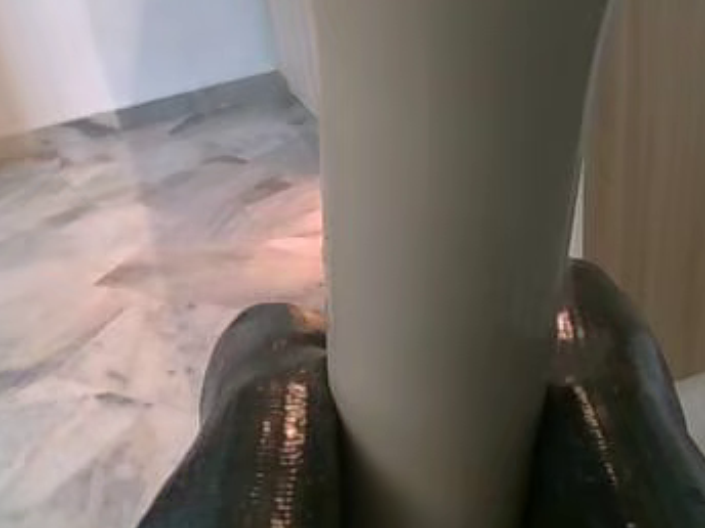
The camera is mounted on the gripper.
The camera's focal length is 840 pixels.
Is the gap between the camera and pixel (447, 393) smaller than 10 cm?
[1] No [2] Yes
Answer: 2
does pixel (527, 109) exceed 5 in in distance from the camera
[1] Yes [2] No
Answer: 2
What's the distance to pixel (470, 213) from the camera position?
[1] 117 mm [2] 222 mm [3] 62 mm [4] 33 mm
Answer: 3
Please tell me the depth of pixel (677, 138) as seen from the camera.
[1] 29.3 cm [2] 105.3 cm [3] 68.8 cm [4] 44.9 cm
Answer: 2
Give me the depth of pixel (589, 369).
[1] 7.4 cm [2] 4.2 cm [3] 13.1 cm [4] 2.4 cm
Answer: 1
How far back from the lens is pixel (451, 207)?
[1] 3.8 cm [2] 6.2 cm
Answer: 2
